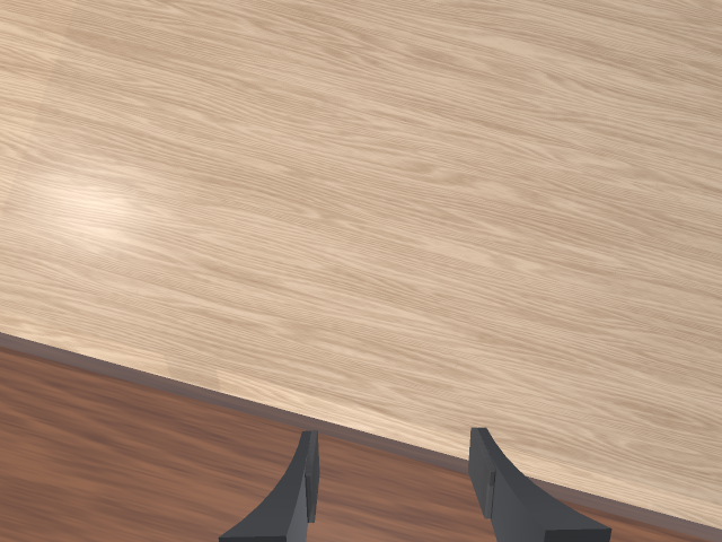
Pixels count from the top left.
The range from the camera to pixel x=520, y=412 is 987 millimetres.
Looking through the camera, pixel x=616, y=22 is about 1080 millimetres away.
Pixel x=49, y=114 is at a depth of 1051 millimetres.
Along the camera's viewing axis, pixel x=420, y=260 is 1020 millimetres out.
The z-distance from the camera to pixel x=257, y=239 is 1023 millimetres.
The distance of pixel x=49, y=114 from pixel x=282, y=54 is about 592 millimetres.
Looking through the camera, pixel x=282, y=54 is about 1068 millimetres away.
